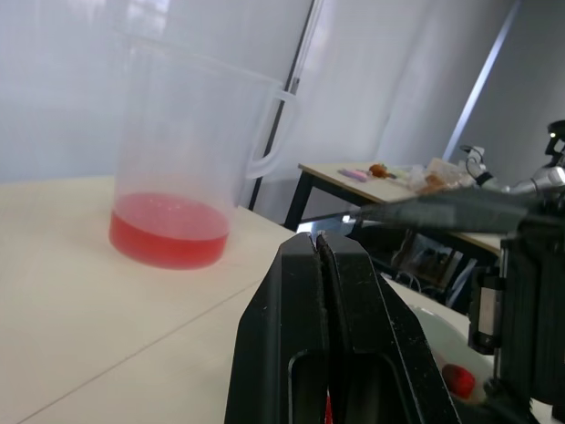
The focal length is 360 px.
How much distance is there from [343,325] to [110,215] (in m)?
0.518

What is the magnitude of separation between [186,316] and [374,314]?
1.211 feet

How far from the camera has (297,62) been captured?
1.290 m

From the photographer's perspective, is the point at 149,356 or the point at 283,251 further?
the point at 149,356

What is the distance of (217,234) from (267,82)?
0.217 meters

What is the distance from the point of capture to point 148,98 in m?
0.428

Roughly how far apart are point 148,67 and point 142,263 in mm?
243

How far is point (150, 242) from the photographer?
464 millimetres

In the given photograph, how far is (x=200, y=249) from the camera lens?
488 millimetres

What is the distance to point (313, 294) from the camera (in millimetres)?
65

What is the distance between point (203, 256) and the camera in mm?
497

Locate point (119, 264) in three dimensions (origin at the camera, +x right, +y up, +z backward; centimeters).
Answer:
(-20.5, -6.7, -45.0)

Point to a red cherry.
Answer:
[458, 379]

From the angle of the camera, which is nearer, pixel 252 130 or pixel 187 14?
pixel 252 130

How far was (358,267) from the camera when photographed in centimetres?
7.1

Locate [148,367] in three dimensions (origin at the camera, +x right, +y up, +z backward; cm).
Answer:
(-11.8, -13.8, -31.5)

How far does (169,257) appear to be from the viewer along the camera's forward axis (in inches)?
18.53

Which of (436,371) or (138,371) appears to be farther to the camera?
(138,371)
